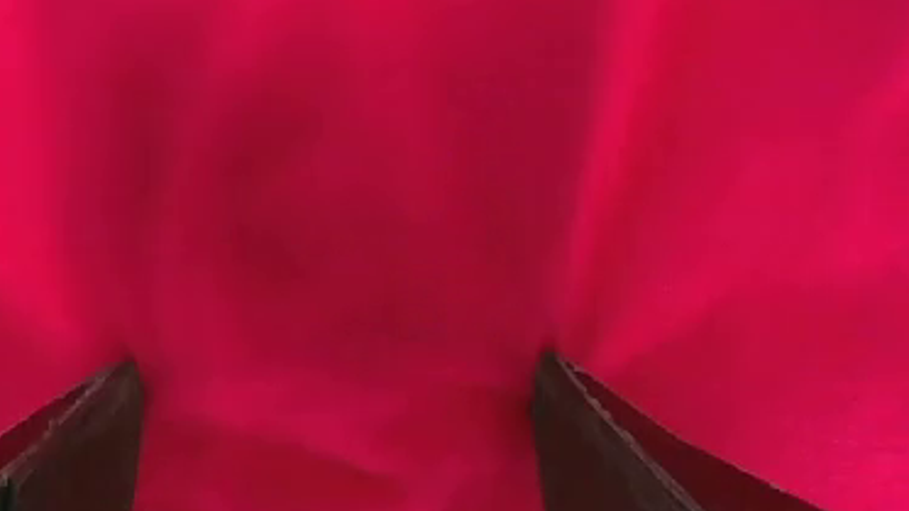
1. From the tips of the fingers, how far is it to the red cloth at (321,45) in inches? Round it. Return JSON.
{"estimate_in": 2}
